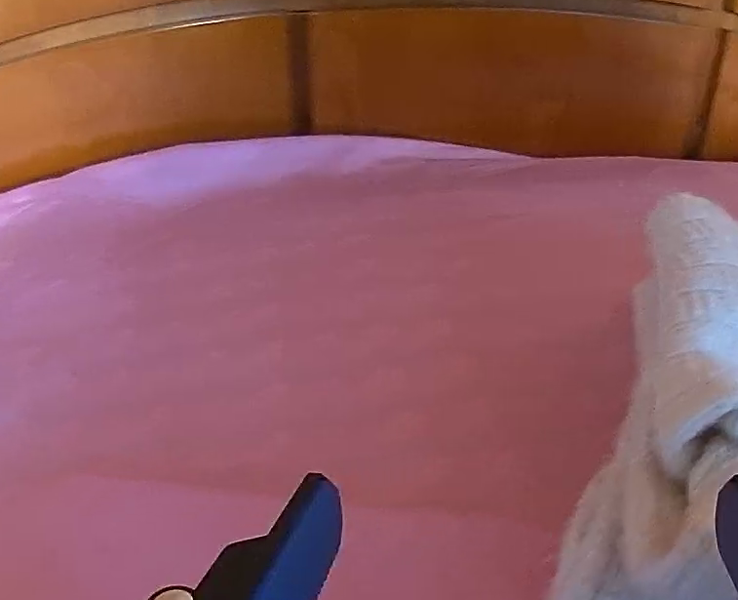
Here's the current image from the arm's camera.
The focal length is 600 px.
Assess if the spot at pixel [396, 283] is at a larger distance from the camera than the spot at pixel [291, 57].

no

The spot at pixel [282, 595] is less than 0.1 m from camera, true?

yes

does the spot at pixel [425, 23] sit closer to the lens than the spot at pixel [231, 459] does

no

Find the real distance, not the image one, between the spot at pixel [282, 595] and the spot at pixel [425, 23]. Answer in m.

0.456 m

So how far away from us is the spot at pixel [584, 172] in this picture (m)?

0.432 m

Depth of the spot at pixel [171, 69] from the viewer (m)?

0.465 m

